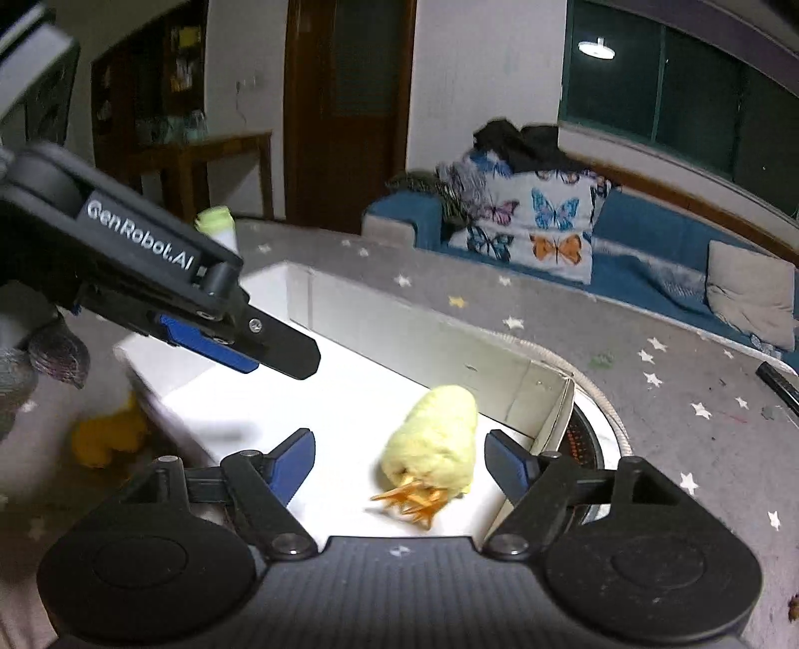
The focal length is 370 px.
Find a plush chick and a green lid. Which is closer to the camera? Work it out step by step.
Plush chick: pixel (428, 456), depth ≈ 19.8 cm
Green lid: pixel (214, 219), depth ≈ 49.8 cm
Depths: 19.8 < 49.8
Closer to the camera: plush chick
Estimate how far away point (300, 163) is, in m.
2.174
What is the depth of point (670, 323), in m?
0.462
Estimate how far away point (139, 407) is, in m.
0.232
